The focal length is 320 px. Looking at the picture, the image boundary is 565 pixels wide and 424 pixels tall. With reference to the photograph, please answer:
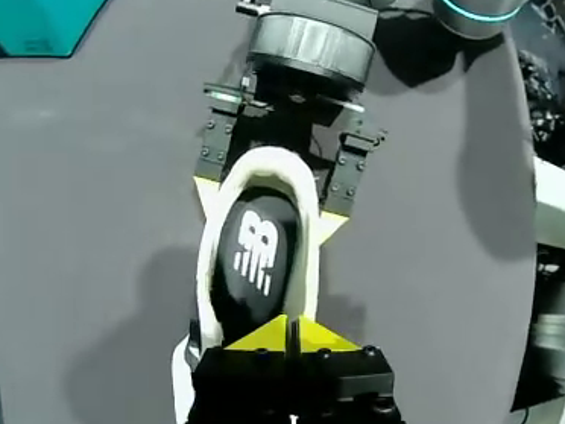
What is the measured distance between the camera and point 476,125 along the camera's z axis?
1.093 feet

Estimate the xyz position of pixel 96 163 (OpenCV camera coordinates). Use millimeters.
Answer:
(-185, -46, 278)

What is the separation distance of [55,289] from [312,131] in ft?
0.99

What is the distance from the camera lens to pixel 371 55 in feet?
0.48

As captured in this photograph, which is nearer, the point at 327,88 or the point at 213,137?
the point at 327,88

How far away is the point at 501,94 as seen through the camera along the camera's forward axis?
13.77 inches

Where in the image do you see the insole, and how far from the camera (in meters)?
[257,263], 0.237 meters

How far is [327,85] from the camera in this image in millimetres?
157

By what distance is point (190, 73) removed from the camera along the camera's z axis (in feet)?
1.00

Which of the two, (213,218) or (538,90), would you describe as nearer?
(213,218)

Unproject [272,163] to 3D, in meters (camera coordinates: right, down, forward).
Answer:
(-0.006, -0.027, 0.175)

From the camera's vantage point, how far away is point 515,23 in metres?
1.42

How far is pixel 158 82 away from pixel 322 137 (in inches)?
7.10

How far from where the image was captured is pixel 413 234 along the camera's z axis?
11.76 inches

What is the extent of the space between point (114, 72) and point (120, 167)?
115 millimetres

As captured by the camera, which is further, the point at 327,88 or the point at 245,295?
the point at 245,295

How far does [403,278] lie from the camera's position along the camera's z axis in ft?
0.95

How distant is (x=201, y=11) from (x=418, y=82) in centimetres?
27.3
